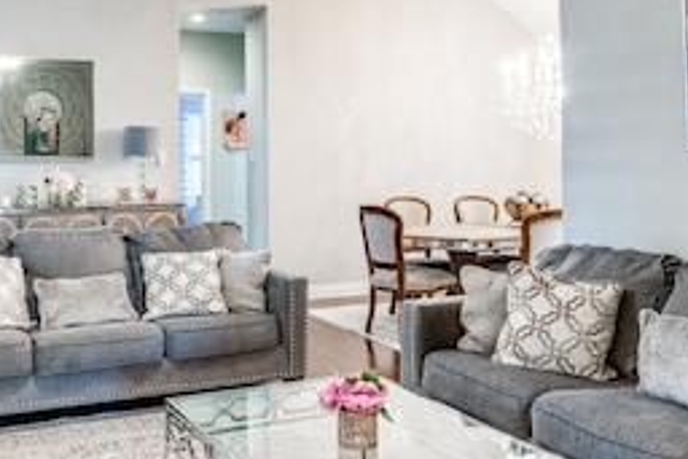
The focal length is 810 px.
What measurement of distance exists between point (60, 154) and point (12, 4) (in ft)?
4.14

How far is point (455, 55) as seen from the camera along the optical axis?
831 centimetres

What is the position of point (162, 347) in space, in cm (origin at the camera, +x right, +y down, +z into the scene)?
(-94, 60, 411)

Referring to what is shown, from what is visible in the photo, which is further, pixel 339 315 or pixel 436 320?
pixel 339 315

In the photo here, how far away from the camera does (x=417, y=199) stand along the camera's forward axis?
789 centimetres

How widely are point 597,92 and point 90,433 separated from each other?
2.98 metres

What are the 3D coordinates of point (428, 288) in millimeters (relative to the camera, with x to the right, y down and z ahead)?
(581, 416, 6098)

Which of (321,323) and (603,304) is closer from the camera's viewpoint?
(603,304)

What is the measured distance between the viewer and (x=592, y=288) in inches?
138

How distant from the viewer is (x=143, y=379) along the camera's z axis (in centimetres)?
411

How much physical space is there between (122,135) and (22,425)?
3204 millimetres

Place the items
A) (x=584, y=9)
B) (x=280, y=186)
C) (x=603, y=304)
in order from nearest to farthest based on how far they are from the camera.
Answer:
(x=603, y=304) < (x=584, y=9) < (x=280, y=186)

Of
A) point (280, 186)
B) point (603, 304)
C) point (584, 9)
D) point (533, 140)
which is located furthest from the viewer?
point (533, 140)

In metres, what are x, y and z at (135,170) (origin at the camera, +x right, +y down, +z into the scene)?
(-1.78, -0.50, 6.68)

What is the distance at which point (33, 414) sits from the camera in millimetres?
3985

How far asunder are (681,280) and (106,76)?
4.71 metres

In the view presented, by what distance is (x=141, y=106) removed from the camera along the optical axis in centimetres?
665

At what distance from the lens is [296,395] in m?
3.24

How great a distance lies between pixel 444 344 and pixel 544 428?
867mm

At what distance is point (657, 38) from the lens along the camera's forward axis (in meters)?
3.87

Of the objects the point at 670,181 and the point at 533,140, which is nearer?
the point at 670,181

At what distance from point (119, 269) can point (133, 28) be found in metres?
2.98

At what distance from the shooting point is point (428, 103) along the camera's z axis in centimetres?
819
